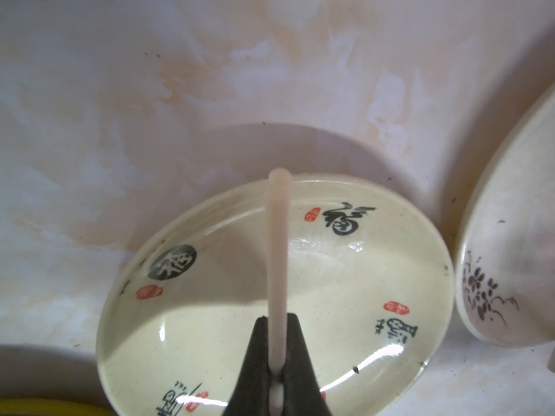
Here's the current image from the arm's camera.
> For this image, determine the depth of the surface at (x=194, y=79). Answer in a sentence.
Looking through the camera, the surface at (x=194, y=79) is about 7.2 cm away.
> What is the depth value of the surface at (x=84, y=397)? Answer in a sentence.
Measured from the camera, the surface at (x=84, y=397) is 11.4 cm away.
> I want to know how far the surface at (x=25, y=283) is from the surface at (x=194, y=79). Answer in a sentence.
The real-world distance between the surface at (x=25, y=283) and the surface at (x=194, y=79) is approximately 9.7 cm.
